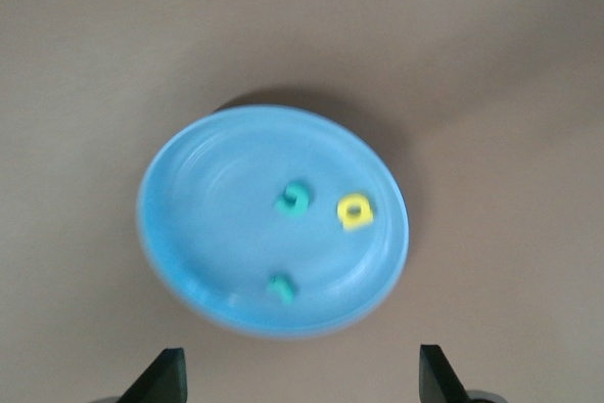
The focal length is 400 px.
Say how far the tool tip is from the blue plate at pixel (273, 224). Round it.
approx. 16 cm

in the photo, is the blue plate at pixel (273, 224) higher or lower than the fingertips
higher

